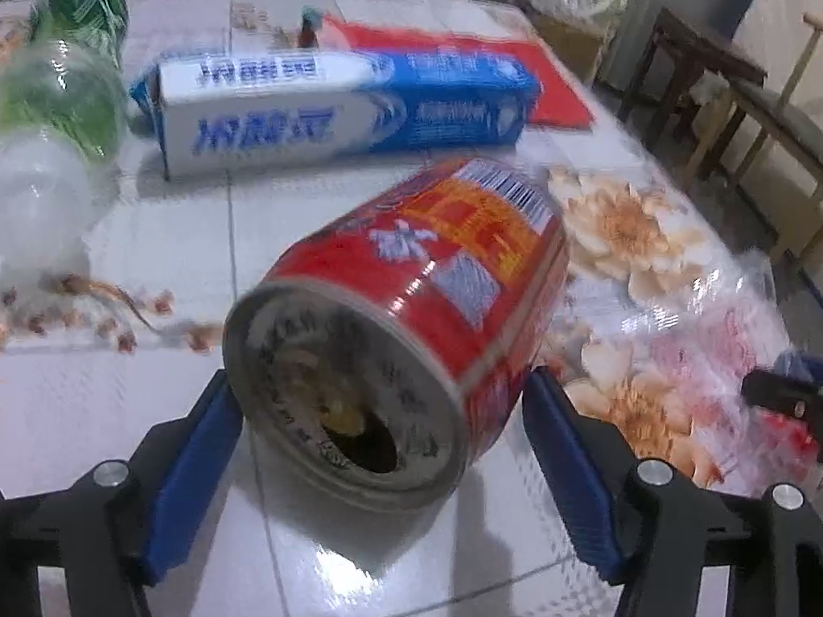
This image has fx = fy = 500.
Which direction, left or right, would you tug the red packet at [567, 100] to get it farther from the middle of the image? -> Right
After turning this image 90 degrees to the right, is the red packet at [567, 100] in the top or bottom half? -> Bottom
